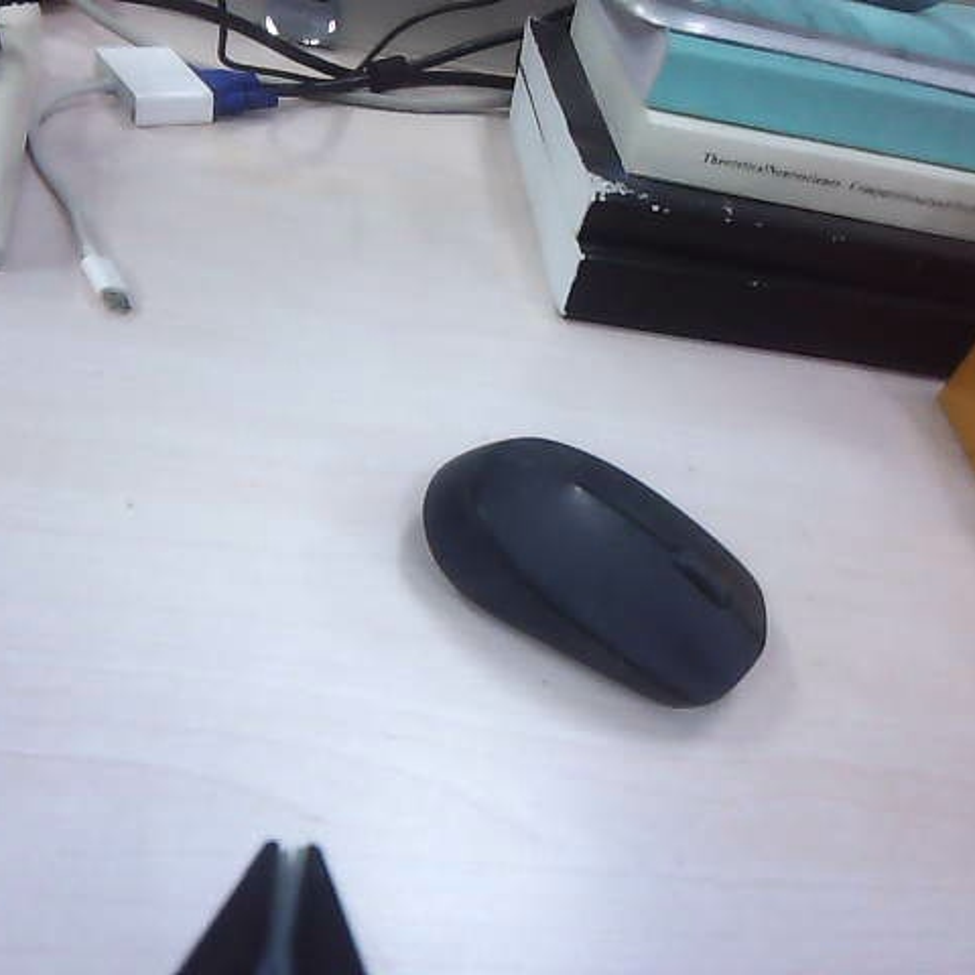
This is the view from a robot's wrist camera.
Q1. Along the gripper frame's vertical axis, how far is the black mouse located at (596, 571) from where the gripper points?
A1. down: 47 mm

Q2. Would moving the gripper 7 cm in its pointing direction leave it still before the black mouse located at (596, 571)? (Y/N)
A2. Y

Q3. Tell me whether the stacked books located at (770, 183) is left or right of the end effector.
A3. right

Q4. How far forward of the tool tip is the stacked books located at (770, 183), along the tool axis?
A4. 311 mm

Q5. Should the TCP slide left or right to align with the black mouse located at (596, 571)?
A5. right

